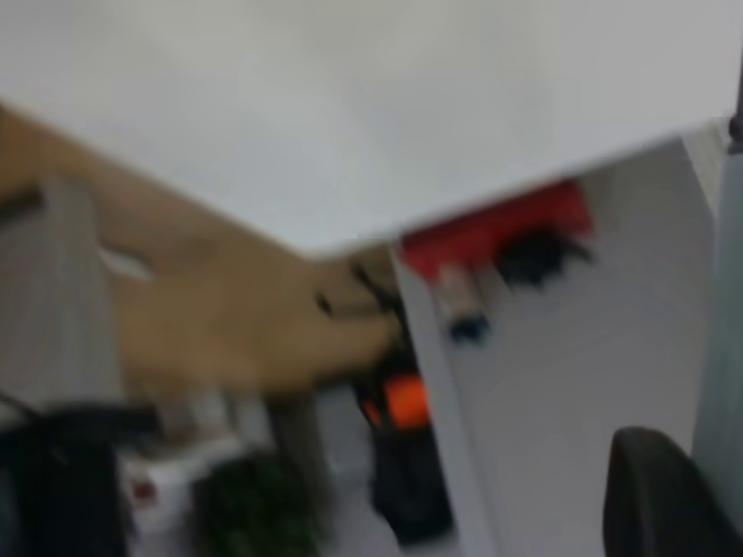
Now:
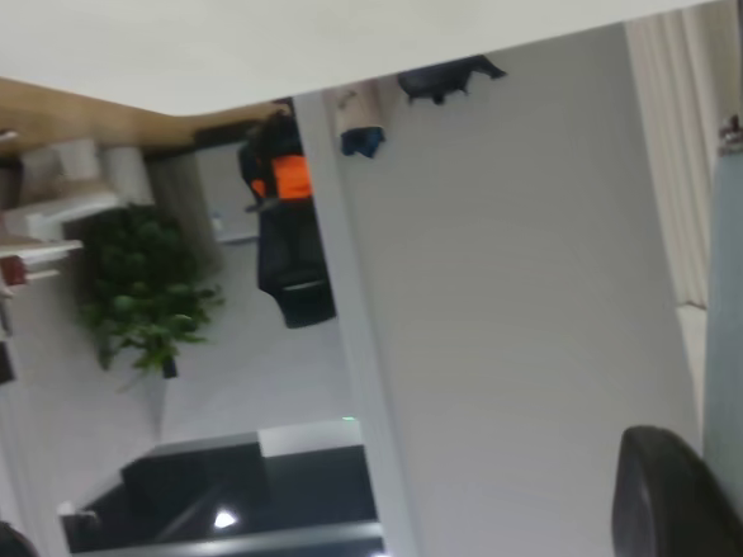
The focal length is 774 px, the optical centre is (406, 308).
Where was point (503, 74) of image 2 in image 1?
[594, 257]
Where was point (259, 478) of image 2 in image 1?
out of view
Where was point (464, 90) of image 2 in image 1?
[558, 270]
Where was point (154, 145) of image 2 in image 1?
[276, 391]
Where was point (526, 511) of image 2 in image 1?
out of view
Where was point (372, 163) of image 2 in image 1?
[478, 352]
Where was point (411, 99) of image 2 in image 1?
[509, 288]
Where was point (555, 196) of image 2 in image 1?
[663, 363]
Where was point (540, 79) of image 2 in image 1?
[630, 256]
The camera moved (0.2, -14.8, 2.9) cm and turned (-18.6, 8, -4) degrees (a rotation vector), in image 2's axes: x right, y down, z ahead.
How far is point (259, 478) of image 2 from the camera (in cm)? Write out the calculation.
Match in image 1: out of view, so can't triangulate
Depth by eye ≈ 506.1 cm
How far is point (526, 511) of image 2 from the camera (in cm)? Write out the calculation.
Match in image 1: out of view, so can't triangulate
Depth by eye ≈ 172.1 cm
